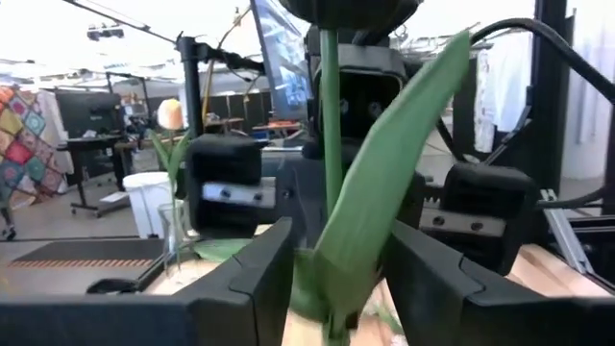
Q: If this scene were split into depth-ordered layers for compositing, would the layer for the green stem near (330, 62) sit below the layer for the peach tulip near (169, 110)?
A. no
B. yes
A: A
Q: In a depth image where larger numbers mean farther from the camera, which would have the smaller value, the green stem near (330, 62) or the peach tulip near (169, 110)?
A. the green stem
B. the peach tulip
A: A
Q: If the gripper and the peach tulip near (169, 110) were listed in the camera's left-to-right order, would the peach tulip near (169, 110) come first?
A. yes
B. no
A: A
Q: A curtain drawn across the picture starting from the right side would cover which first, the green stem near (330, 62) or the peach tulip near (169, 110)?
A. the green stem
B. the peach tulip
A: A
